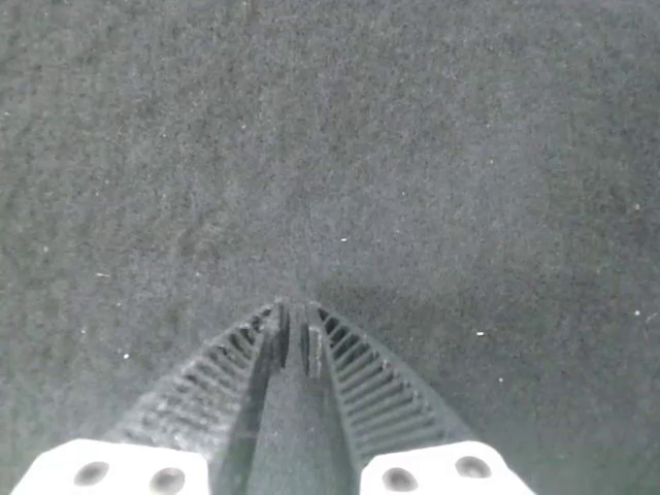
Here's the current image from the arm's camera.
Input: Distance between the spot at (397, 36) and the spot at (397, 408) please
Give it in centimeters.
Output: About 11.3 centimeters, straight-line.
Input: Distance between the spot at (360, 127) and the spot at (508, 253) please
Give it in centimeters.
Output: About 6.0 centimeters, straight-line.
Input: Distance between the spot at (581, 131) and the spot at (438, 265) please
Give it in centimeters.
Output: About 6.0 centimeters, straight-line.
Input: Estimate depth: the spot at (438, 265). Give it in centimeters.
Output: Looks like 14.4 centimeters.
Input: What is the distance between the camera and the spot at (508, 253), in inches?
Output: Roughly 5.7 inches from the viewpoint.
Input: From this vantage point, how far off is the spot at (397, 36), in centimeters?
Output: About 14.8 centimeters.
